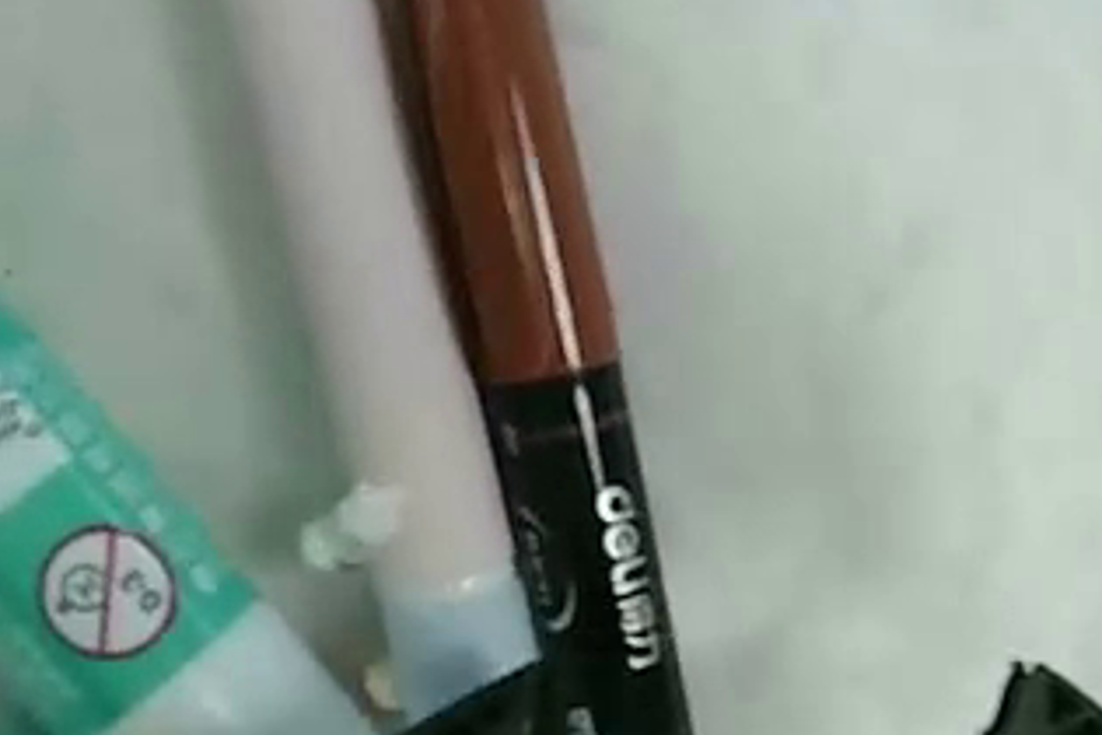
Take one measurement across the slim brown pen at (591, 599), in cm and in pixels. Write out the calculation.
True size ≈ 1.1 cm
Opposite edges: (539, 611), (659, 585)
Size in the image = √((659 - 539)² + (611 - 585)²) = 123 px
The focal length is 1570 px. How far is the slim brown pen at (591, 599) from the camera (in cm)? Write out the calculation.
Distance = focal length × true size / size in the image = 1570 × 1.1 / 123 = 14.0 cm
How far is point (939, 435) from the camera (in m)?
0.15
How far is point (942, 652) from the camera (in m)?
0.16
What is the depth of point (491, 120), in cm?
12.9
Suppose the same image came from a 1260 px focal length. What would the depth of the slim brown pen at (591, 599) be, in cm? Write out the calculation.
Distance = focal length × true size / size in the image = 1260 × 1.1 / 123 = 11.3 cm
